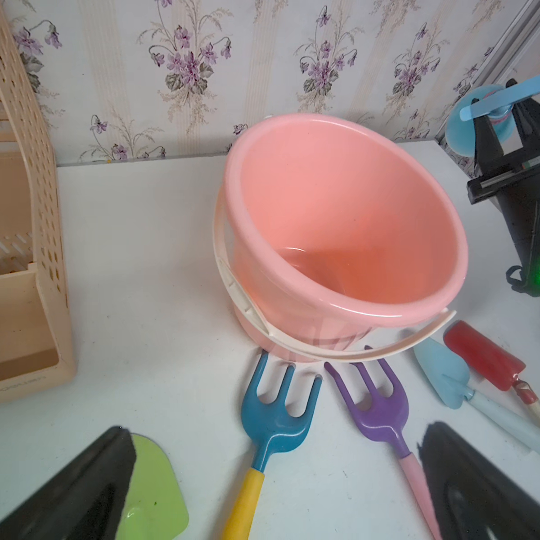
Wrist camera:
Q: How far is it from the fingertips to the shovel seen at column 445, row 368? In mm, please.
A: 380mm.
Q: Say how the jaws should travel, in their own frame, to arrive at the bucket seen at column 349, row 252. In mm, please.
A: 92mm to the right, 75mm down, 299mm forward.
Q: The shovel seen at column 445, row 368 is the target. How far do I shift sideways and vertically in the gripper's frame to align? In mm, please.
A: 218mm to the right, 203mm down.
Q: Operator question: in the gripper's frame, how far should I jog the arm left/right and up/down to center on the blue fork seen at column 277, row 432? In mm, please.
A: 2mm to the left, 178mm down.
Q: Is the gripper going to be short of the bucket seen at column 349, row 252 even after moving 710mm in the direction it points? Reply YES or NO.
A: NO.
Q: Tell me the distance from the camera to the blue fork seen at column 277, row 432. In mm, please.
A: 293mm.
